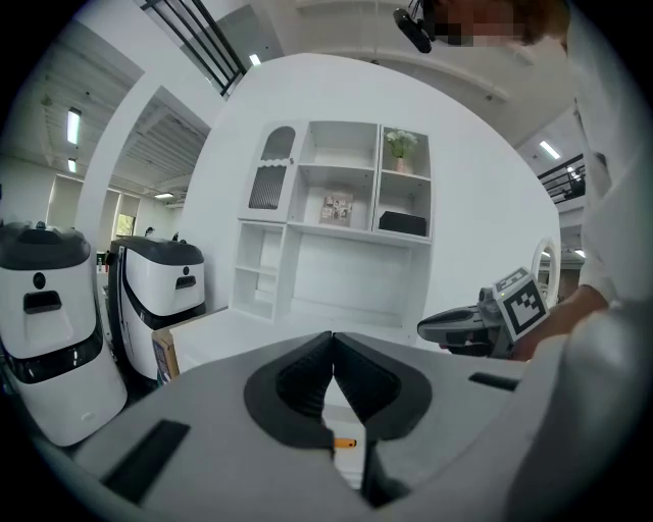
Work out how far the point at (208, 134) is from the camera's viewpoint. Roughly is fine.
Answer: 1.18 meters, roughly.
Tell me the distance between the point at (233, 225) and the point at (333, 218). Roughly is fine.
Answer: Around 0.74 meters, point to point.
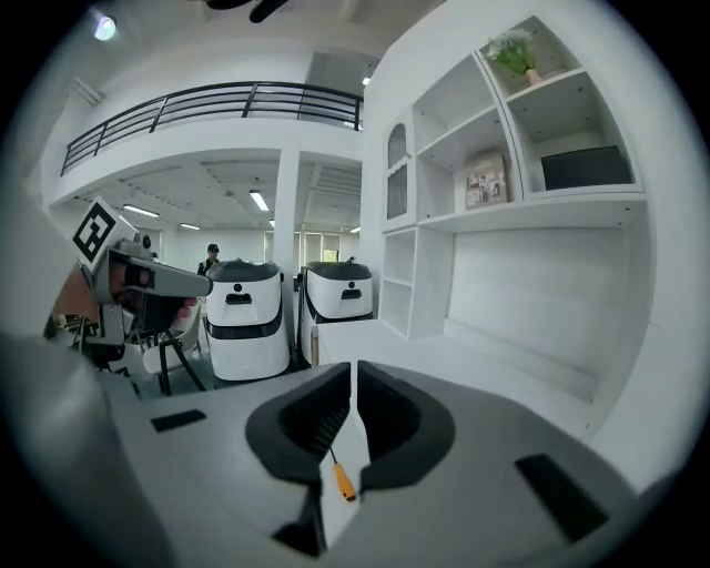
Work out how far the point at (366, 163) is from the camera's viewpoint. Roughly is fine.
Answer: 1.66 meters, roughly.
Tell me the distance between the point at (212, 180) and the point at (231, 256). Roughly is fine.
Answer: Around 3.55 meters, point to point.
